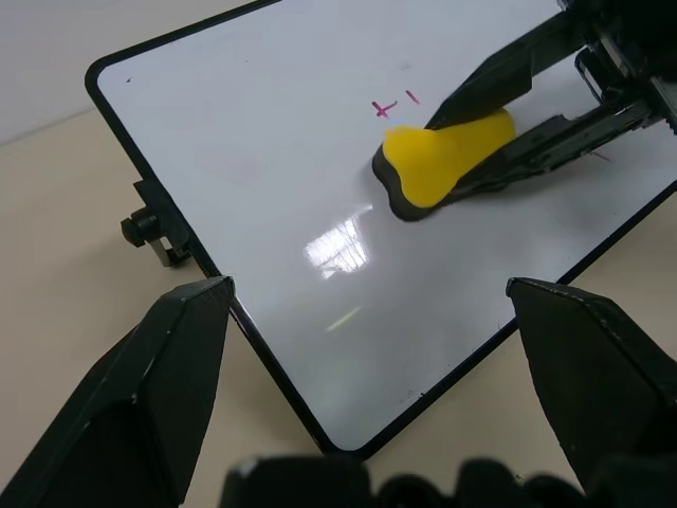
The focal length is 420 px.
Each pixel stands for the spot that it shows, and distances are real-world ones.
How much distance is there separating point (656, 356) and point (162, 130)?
0.170m

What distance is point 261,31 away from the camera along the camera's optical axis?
0.192 meters

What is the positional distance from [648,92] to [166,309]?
0.181 meters

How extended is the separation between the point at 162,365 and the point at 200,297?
20 millimetres

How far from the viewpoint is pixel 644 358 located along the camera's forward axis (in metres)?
0.064

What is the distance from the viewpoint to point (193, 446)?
0.245ft

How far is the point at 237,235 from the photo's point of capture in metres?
0.159

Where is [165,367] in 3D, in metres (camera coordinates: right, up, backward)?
(-0.028, -0.018, -0.066)

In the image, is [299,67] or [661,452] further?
[299,67]

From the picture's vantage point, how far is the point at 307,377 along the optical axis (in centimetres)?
14.7

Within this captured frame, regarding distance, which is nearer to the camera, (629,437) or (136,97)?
(629,437)

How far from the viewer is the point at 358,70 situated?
19.7cm

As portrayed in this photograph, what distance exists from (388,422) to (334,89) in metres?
0.144

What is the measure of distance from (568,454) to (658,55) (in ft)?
0.487

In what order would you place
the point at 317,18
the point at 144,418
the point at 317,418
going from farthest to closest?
1. the point at 317,18
2. the point at 317,418
3. the point at 144,418

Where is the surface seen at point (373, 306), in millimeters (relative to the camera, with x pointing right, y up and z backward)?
(13, -20, -161)

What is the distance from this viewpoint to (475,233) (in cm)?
18.2

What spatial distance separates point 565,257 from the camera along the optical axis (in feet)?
0.603

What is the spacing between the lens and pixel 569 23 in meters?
0.164

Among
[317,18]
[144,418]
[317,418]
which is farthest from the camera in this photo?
[317,18]

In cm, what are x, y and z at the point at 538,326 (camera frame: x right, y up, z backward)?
(4.4, -1.6, -9.2)

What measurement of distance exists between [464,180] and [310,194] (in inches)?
2.49
